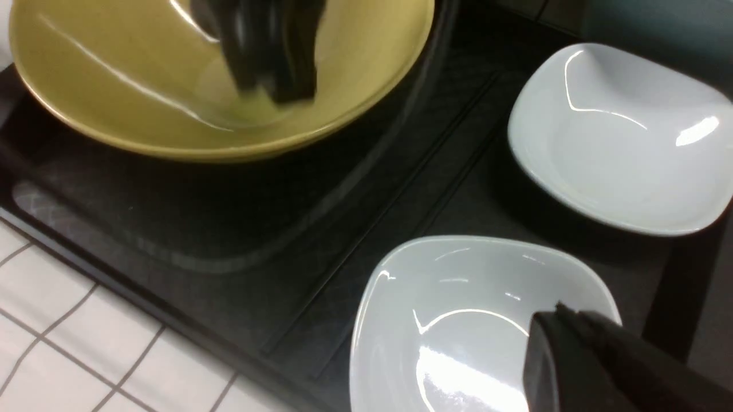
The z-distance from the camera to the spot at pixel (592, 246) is 312 millimeters.
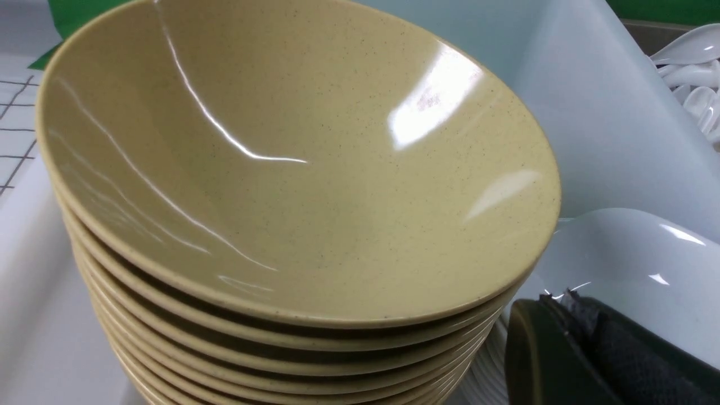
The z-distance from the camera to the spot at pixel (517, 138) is 262 millimeters.
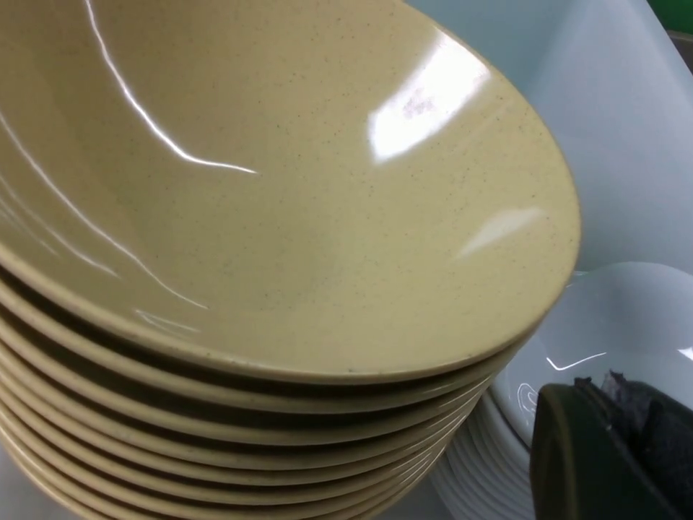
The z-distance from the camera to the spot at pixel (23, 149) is 228 millimeters.
